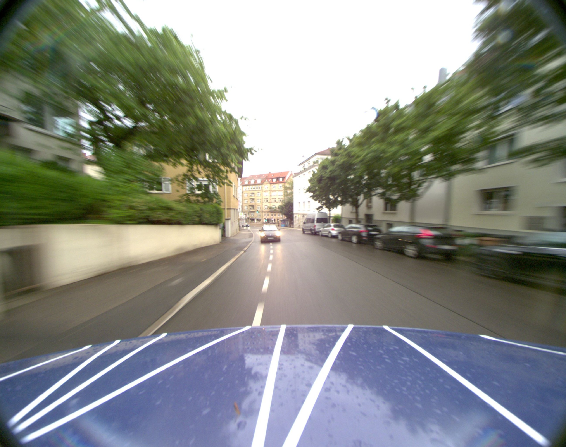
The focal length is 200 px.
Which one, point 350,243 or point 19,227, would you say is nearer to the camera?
point 19,227

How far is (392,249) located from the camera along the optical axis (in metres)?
9.59

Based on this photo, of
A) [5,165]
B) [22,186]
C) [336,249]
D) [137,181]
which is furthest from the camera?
[336,249]

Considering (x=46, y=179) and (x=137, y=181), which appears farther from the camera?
(x=137, y=181)

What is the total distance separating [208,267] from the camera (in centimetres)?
735

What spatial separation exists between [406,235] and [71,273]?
11.2m

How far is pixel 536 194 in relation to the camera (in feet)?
31.1

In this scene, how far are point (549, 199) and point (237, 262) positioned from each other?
14.4m

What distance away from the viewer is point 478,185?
12.4m

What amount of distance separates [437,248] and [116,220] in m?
11.0

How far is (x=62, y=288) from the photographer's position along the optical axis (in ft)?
14.7

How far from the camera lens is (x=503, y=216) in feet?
35.9

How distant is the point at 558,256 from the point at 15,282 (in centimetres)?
1079

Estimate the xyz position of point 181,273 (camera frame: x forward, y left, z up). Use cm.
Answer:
(639, 329, -154)

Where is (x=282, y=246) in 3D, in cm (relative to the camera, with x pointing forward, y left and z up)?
(1348, 13, -144)

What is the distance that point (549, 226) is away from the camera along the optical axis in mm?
8995

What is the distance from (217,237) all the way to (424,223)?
16892mm

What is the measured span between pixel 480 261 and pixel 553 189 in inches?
310

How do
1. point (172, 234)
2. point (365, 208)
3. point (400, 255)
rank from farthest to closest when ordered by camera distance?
point (365, 208)
point (400, 255)
point (172, 234)

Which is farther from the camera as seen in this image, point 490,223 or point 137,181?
point 490,223

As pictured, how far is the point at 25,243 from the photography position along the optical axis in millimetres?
4970

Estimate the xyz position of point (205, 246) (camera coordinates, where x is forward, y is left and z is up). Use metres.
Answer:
(12.46, 4.90, -1.32)

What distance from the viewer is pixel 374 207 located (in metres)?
23.3
